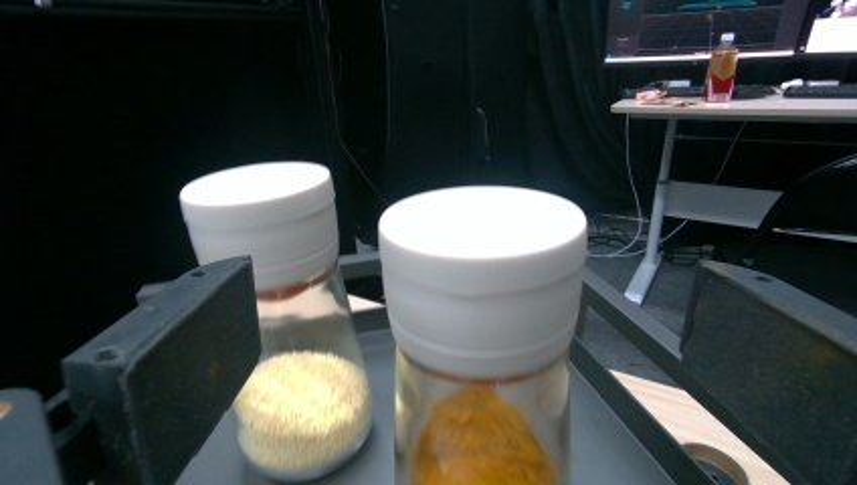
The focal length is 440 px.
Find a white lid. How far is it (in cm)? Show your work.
Location: (484, 245)
Endpoints: (385, 281), (581, 281)
Apparent size = 581 − 385 = 196 px
Physical size ≈ 5.0 cm
Distance from the camera = focal length × physical size / apparent size = 440 × 5.0 / 196 = 11.2 cm
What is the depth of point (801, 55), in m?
1.53
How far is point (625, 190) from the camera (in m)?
2.06
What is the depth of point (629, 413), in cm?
21.6
